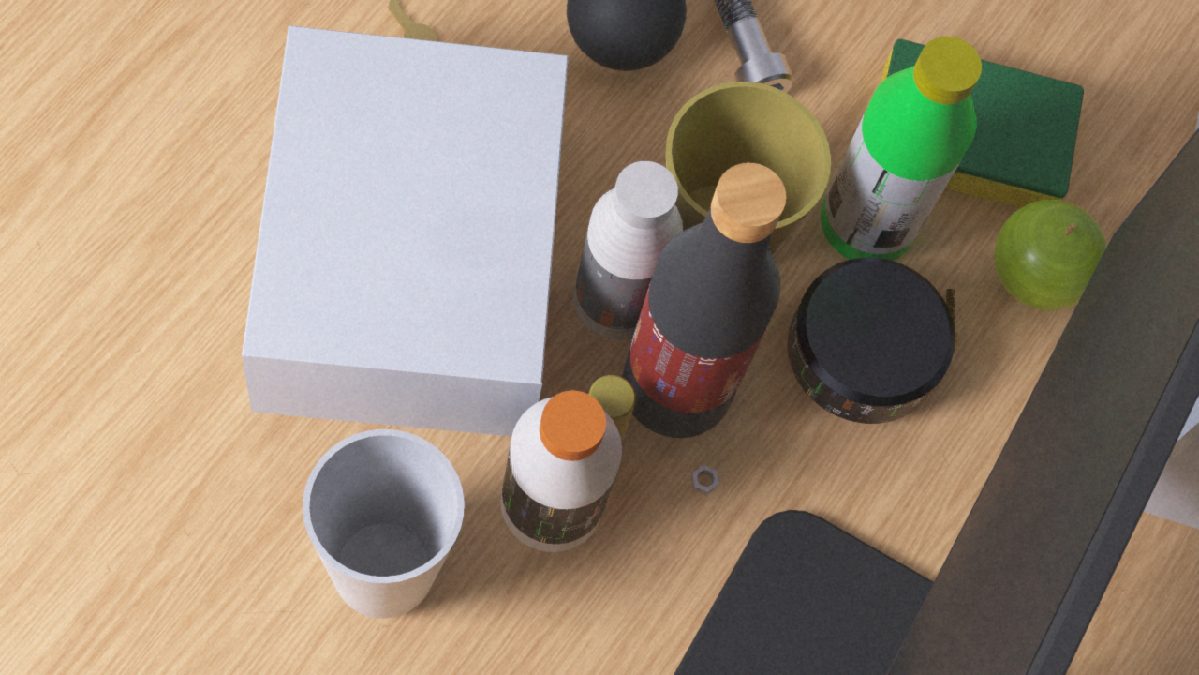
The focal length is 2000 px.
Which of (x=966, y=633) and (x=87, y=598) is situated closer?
(x=966, y=633)

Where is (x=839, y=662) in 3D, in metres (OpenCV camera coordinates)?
(0.121, 0.163, 1.009)

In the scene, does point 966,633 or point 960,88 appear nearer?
point 966,633

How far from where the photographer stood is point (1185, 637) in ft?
3.422

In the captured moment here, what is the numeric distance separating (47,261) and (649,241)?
0.327 m

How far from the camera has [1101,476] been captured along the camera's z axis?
620mm

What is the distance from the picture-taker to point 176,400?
3.399 feet

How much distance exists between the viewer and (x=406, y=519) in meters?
1.009

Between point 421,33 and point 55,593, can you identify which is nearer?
point 55,593

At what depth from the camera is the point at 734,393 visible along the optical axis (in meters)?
1.029

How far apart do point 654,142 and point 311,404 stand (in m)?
0.249

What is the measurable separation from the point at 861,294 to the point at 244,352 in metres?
0.325

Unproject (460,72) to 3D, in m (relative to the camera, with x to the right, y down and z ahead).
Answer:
(-0.072, -0.136, 1.032)

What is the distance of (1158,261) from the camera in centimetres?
76.8

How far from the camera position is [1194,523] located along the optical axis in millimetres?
1062

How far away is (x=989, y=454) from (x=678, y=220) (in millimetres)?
223

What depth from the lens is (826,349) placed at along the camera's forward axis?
104.6 cm
